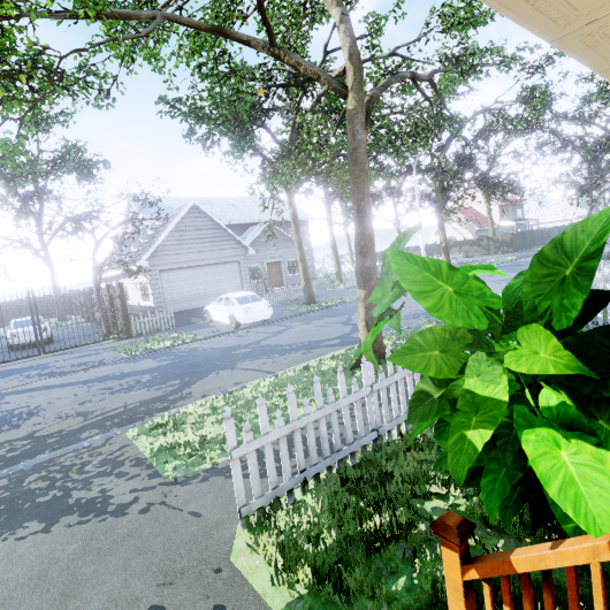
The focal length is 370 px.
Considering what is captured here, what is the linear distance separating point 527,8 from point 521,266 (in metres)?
28.3

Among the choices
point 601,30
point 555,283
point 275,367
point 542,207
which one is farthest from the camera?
point 542,207

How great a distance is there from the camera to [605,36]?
2.29 m

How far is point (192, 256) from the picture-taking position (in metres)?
20.9

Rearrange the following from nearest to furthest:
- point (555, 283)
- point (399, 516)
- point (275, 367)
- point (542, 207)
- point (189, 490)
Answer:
point (555, 283), point (399, 516), point (189, 490), point (275, 367), point (542, 207)

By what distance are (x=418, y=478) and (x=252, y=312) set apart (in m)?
12.6

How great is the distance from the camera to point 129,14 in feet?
24.8

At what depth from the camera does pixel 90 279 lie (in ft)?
107

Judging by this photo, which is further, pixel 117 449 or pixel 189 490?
pixel 117 449

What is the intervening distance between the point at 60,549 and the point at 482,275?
2490 centimetres

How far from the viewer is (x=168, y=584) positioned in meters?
3.21

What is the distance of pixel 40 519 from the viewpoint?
438 cm

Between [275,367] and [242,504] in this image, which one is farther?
[275,367]

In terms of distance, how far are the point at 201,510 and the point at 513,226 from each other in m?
60.5

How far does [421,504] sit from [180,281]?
1915 centimetres

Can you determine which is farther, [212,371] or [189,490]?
[212,371]

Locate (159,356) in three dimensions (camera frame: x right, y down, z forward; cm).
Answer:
(-514, 177, 1301)

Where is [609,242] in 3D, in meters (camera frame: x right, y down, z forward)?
(31.36, -6.58, 38.22)

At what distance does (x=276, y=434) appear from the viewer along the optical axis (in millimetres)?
3887

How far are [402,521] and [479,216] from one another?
182ft

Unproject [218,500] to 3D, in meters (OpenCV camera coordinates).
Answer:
(-0.99, 2.18, 4.27)

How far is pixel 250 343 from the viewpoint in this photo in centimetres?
1298

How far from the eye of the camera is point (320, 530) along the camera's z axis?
3.51 meters
